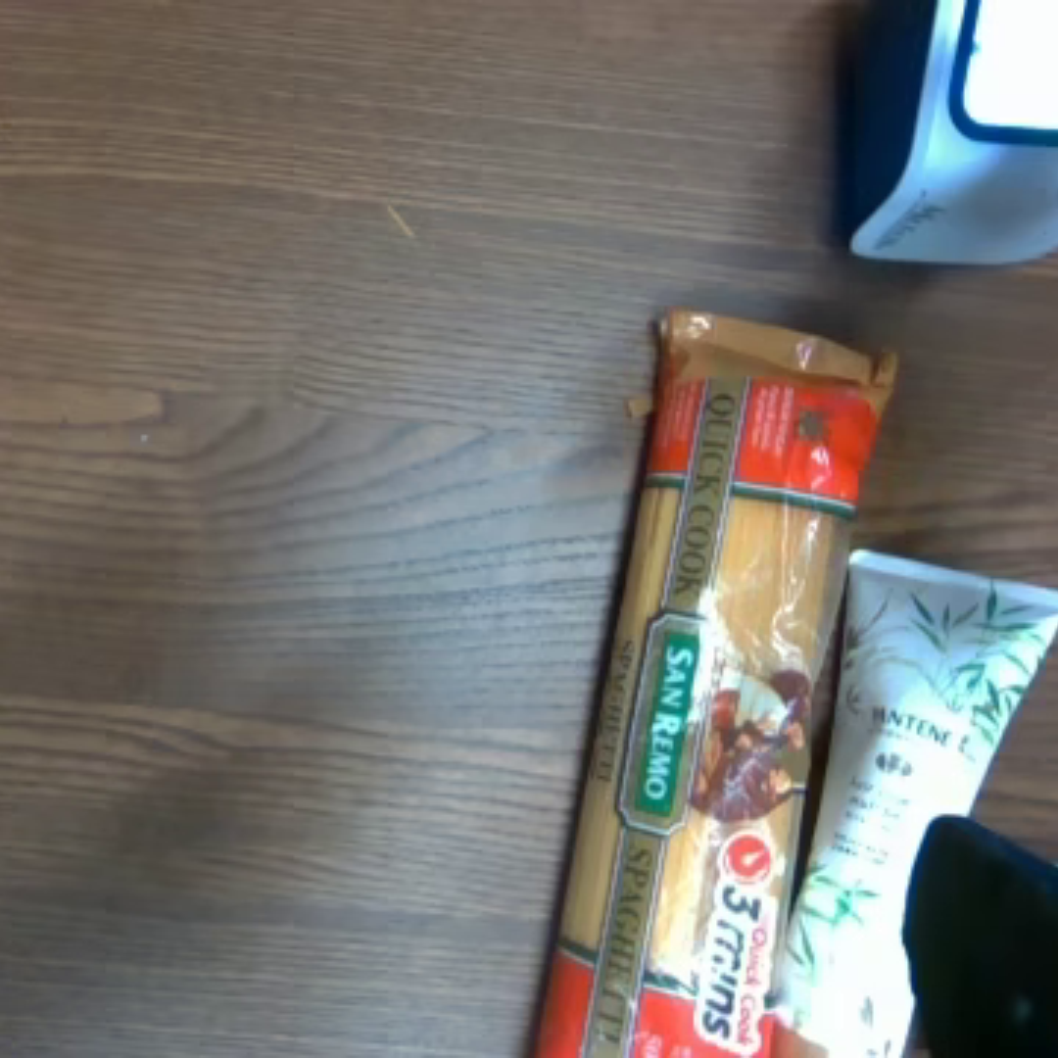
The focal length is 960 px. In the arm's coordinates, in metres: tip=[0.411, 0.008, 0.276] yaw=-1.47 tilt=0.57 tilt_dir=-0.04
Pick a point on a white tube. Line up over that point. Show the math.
White tube: at (953, 630)
Where the gripper would land: (324, 692)
Gap right in the picture: about 0.237 m
Gap up in the picture: about 0.026 m
Picture right, in the arm's axes = (cos(yaw), sin(yaw)) = (cos(-1.47), sin(-1.47)) = (0.101, -0.995)
Picture up, in the arm's axes = (-sin(yaw), cos(yaw)) = (0.995, 0.101)
Move = gap right * picture right + gap up * picture up = 0.237 * (0.101, -0.995) + 0.026 * (0.995, 0.101) = (0.050, -0.233) m
New position = tip + move = (0.411, 0.008) + (0.050, -0.233) = (0.461, -0.225) m
Distance to move = sqrt(0.050^2 + (-0.233)^2) = 0.238 m
Lined up already (within 0.02 m)? 0.238 >= 0.02, so no
